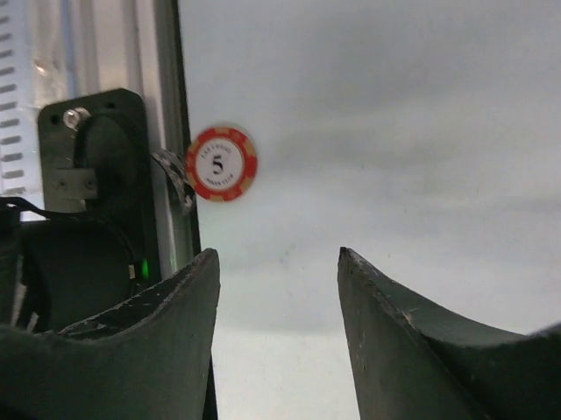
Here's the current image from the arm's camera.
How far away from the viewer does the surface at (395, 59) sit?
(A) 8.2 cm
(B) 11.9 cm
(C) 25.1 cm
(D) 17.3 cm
(D) 17.3 cm
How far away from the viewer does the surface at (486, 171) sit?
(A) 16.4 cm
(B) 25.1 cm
(A) 16.4 cm
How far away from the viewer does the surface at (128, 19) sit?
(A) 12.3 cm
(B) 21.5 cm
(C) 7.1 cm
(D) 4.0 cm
(B) 21.5 cm
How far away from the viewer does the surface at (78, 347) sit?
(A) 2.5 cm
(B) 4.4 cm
(B) 4.4 cm
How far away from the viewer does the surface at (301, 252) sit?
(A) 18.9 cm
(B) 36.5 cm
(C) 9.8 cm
(A) 18.9 cm
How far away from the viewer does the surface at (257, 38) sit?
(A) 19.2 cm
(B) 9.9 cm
(A) 19.2 cm
